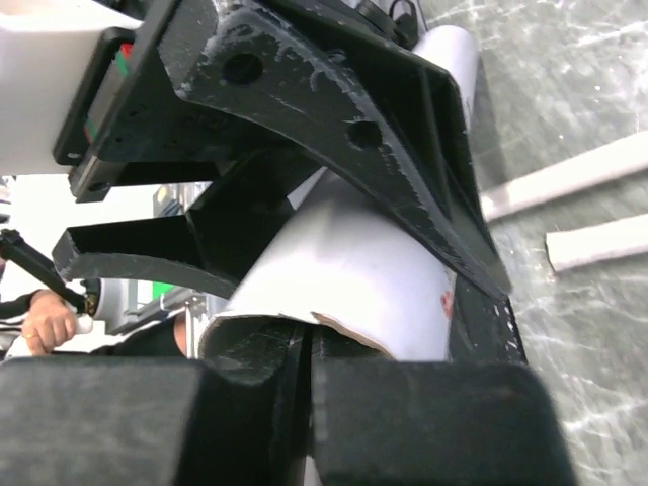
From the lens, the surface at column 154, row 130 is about 10.0 cm away.
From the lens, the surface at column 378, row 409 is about 3.1 cm away.
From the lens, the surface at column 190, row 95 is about 7.5 cm away.
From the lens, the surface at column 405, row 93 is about 12.5 cm away.
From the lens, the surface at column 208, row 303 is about 69.5 cm away.
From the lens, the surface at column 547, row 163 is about 33.8 cm away.
